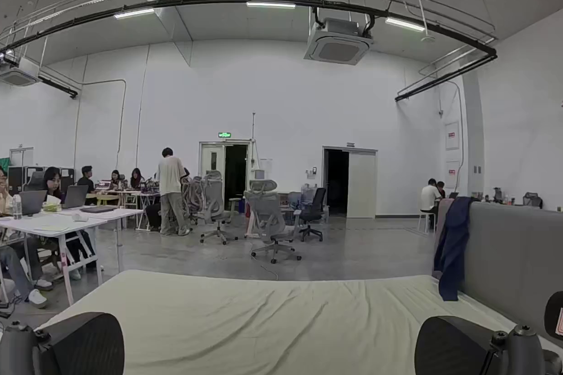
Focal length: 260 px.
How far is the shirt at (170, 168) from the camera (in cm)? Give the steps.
Physical span: about 69.2 cm
Opposite edges: (170, 155), (172, 192)
Span in pixels = sqrt((172 - 170)^2 + (192 - 155)^2) = 37 px
Distance = focal length * physical span / span in pixels = 260 * 69.2 / 37 = 486.3 cm
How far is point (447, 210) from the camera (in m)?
1.336
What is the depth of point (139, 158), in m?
7.177
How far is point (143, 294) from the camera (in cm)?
113.9
